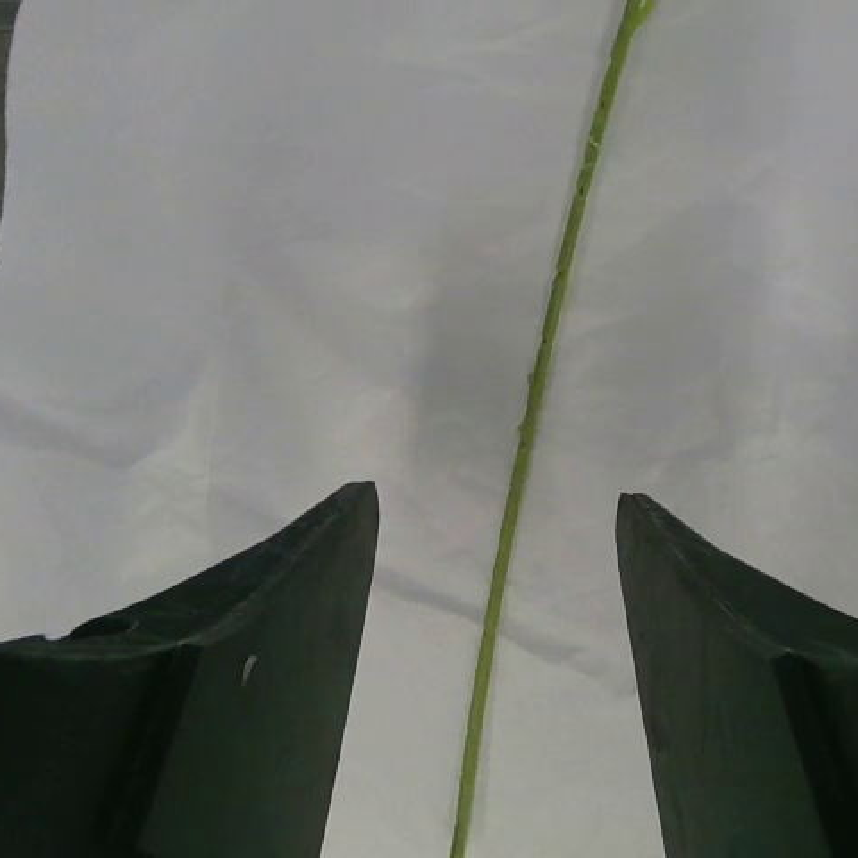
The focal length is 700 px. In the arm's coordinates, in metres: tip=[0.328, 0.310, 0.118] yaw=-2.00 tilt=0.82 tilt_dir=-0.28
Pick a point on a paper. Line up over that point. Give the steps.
Paper: at (267, 286)
Where the gripper would land: (543, 460)
Offset right in the image ≈ -0.101 m
Offset up in the image ≈ 0.060 m
Image right, in the arm's axes = (cos(yaw), sin(yaw)) = (cos(-2.00), sin(-2.00)) = (-0.416, -0.909)
Image up, in the arm's axes = (-sin(yaw), cos(yaw)) = (0.909, -0.416)
Move = offset right × image right + offset up × image up = -0.101 × (-0.416, -0.909) + 0.060 × (0.909, -0.416) = (0.097, 0.067) m
Target = tip + move = (0.328, 0.310) + (0.097, 0.067) = (0.425, 0.377) m
Length of the move = √(0.097² + 0.067²) = 0.118 m
Lined up before moving (within 0.02 m)? 0.118 ≥ 0.02, so no
